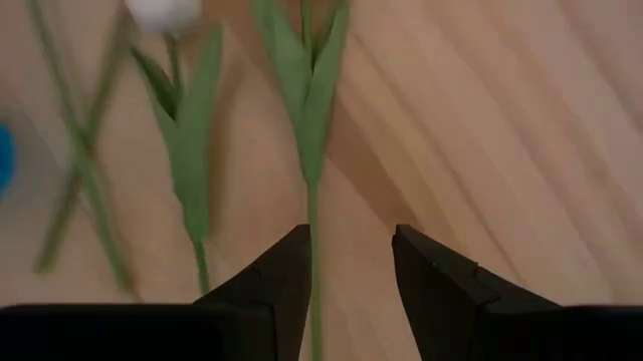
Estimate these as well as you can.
<question>Looking from the camera, should the label 'the blue vase is on the right of the green leaf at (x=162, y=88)' be rejected?
A) yes
B) no</question>
<answer>A)</answer>
<question>If the blue vase tows the green leaf behind it, which way is the pair heading in the image, right or left?
A) right
B) left</question>
<answer>B)</answer>
